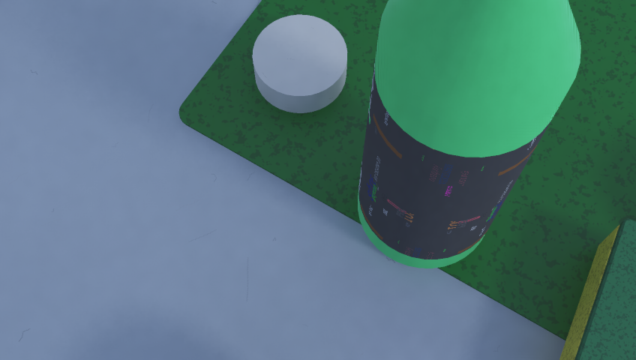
I want to know how far the spot at (31,87) is from the camera. In millimetres, please. No need to be exact. Number only. Answer: 447
Which would the camera see as farther away: the spot at (359,127) or the spot at (440,215)? Answer: spot at (359,127)
If I'm looking through this camera, how far away is the cap at (300,63)? In millimetres, please. No need to be exact. Number only. Answer: 430
